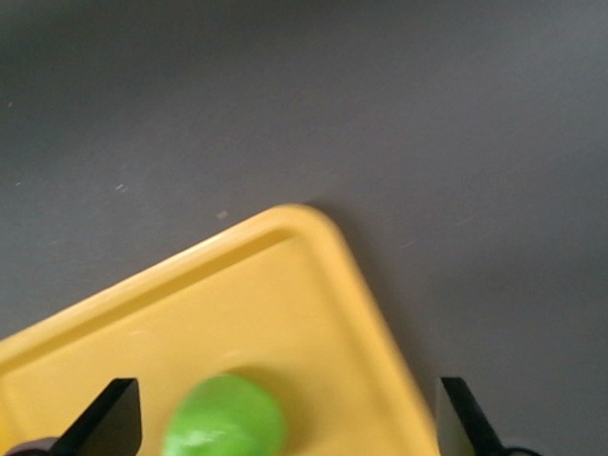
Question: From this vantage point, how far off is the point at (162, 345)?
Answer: 37.0 cm

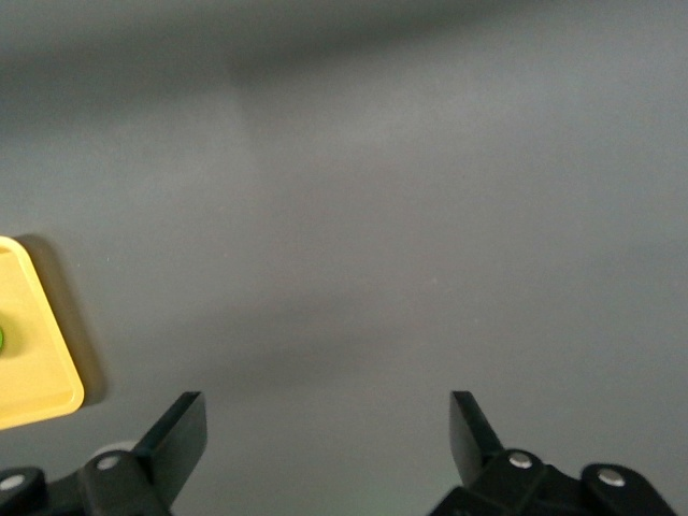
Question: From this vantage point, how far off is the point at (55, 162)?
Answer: 54.4 cm

